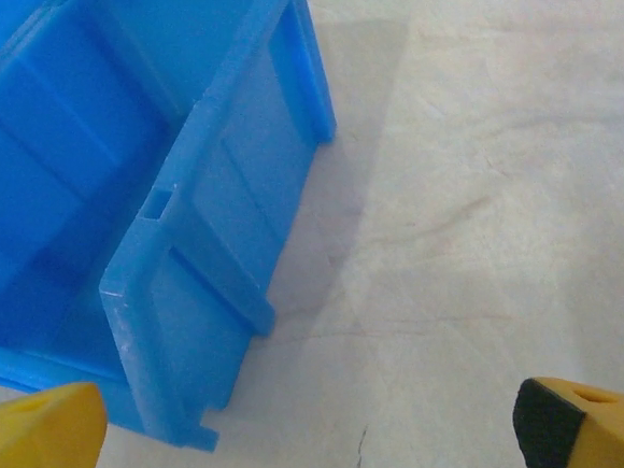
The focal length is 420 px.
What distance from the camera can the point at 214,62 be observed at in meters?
0.288

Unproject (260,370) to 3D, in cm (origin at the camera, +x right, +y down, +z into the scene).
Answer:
(-2.6, 7.0, 21.4)

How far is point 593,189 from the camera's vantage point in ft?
0.731

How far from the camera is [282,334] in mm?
222

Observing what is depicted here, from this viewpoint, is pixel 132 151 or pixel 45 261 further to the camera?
pixel 132 151

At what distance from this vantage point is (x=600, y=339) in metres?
0.184

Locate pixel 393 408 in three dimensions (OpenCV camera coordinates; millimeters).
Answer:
(37, 79, 189)

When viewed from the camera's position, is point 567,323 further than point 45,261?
No

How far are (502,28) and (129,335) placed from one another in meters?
0.319

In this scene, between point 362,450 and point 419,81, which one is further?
point 419,81

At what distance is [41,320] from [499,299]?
0.255m

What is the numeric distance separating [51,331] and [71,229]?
63 mm

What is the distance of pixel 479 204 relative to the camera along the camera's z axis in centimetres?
23.5

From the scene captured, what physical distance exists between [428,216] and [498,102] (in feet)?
0.315

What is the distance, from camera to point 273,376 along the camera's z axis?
0.211m

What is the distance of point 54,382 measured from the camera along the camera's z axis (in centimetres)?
17.8

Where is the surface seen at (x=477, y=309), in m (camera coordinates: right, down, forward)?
(0.080, 0.036, 0.204)

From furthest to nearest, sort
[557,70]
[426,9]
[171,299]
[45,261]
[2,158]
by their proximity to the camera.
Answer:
[426,9]
[557,70]
[45,261]
[2,158]
[171,299]

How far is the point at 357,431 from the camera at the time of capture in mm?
188

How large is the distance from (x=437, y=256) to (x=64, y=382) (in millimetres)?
186

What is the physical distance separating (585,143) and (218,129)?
206 millimetres

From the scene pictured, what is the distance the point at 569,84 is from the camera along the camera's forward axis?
0.869 ft

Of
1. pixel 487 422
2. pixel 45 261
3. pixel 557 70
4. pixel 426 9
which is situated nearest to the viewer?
pixel 487 422
